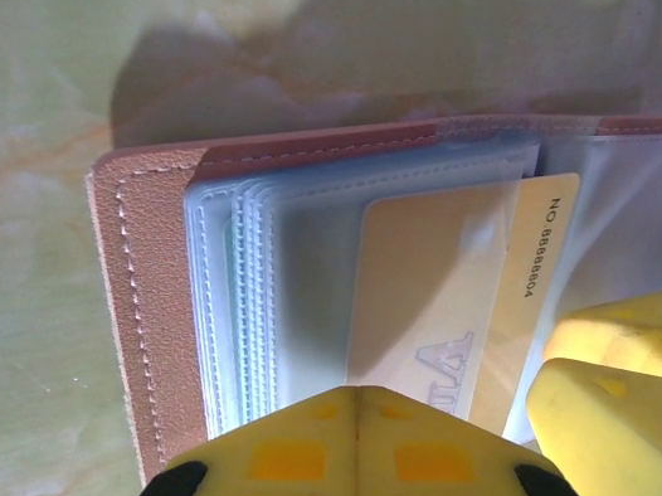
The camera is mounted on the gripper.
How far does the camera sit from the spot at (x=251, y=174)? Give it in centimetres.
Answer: 7.5 cm
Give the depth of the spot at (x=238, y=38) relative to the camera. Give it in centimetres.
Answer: 7.1 cm
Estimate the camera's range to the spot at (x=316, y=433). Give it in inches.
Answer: 2.9 in
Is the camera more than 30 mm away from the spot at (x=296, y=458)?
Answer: yes
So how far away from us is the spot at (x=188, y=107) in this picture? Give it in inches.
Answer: 2.8 in
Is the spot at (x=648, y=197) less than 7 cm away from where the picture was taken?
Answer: no
